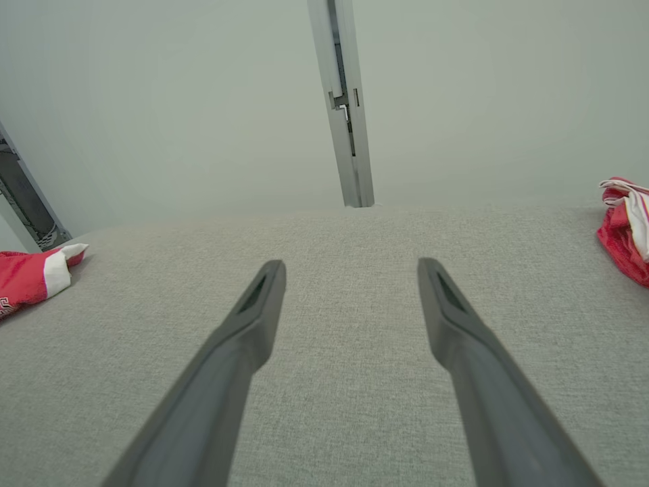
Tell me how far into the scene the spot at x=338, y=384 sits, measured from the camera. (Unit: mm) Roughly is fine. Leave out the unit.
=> 234
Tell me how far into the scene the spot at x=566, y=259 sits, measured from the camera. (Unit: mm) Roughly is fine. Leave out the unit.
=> 299
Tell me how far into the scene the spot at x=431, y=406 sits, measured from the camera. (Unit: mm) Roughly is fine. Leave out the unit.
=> 208
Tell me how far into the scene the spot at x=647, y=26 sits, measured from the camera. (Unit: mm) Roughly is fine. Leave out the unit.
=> 505
